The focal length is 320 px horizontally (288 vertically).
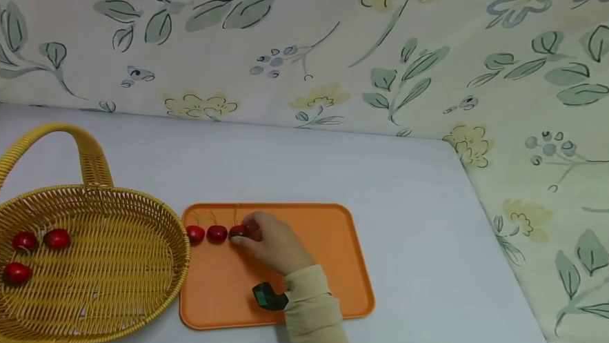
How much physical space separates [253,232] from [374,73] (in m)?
0.364

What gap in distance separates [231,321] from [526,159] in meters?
0.612

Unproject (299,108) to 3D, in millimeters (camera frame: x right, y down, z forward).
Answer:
(-11, -136, 651)

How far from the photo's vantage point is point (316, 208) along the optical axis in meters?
0.590

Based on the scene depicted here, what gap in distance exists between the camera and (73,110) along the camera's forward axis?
579 millimetres

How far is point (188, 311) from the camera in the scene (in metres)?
0.424

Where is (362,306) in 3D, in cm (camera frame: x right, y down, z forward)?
(9.1, 23.6, 50.9)

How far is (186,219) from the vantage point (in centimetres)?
50.2

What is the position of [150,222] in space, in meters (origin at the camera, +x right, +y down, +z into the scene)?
(-0.239, 0.088, 0.470)

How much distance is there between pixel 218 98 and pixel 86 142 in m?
0.275

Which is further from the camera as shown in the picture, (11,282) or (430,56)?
(430,56)

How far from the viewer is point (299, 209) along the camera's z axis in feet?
1.903

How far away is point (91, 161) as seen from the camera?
0.379m

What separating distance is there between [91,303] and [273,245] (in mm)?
267

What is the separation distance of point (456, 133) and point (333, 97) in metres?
0.356

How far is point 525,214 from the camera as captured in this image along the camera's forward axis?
631mm

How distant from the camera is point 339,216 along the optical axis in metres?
0.593

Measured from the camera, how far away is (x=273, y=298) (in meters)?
0.421

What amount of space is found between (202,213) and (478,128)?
24.53 inches
